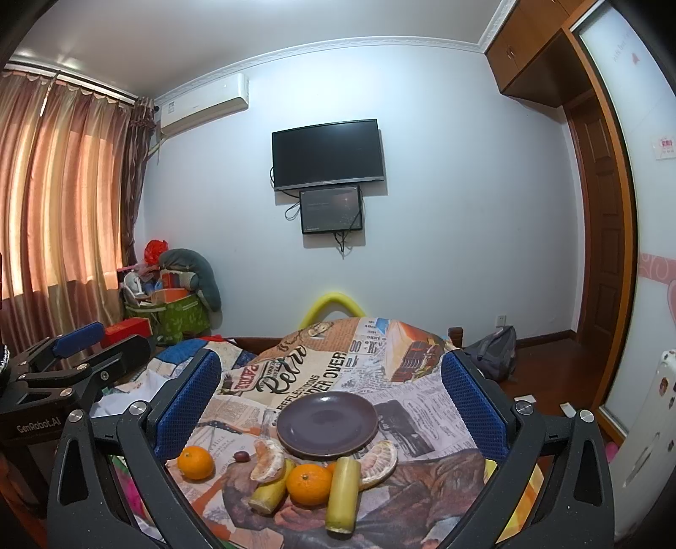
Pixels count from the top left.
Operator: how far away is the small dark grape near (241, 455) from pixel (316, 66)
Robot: 2.269 metres
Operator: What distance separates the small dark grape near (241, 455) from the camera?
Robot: 0.348 metres
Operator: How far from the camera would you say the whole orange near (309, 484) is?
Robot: 0.266 metres
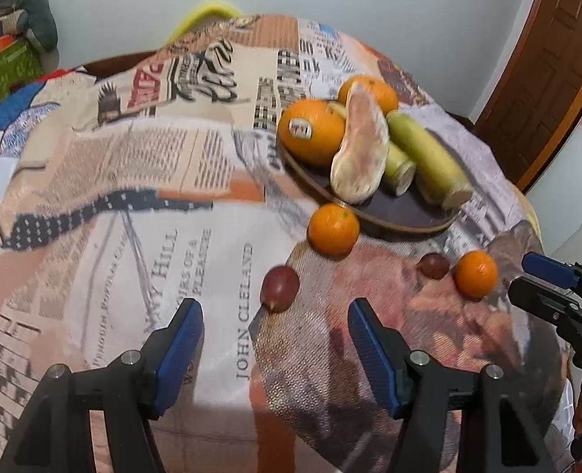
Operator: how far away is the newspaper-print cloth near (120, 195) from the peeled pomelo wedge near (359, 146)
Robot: 0.180 metres
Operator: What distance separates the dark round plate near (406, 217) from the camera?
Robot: 0.216 metres
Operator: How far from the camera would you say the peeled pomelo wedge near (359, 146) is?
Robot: 0.200 metres
